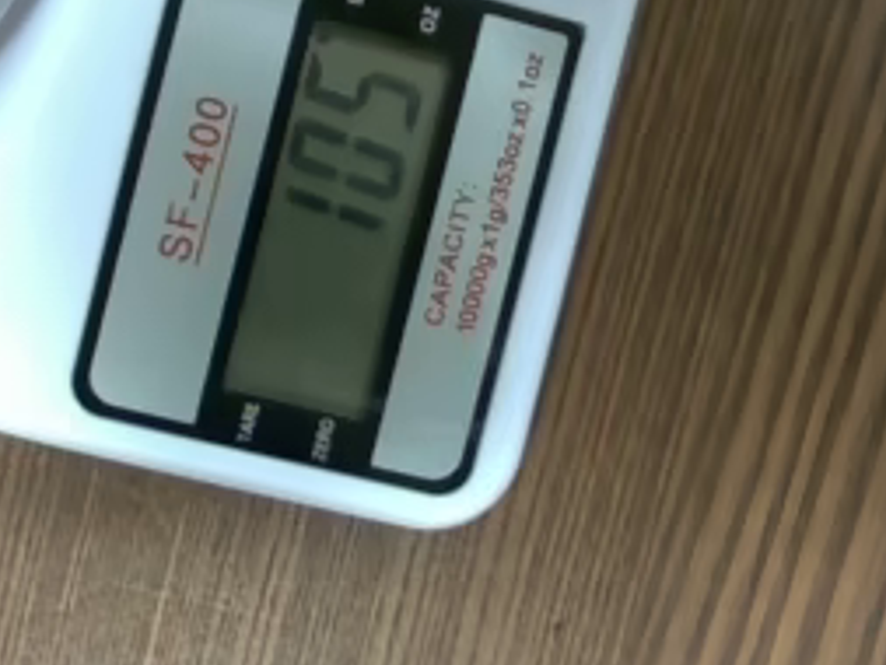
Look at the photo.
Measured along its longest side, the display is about 5.1 centimeters.
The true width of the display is 2.0 centimeters.
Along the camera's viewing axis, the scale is 15.0 centimeters out.
